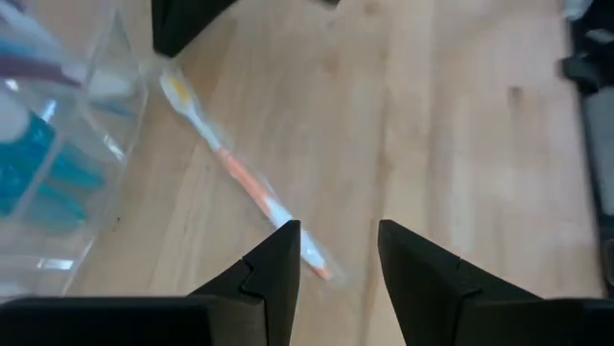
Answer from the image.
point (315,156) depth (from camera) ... 236 millimetres.
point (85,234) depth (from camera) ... 182 millimetres.
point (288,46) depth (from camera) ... 260 millimetres.
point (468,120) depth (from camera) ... 287 millimetres.
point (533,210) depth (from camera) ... 275 millimetres.
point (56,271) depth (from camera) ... 173 millimetres.
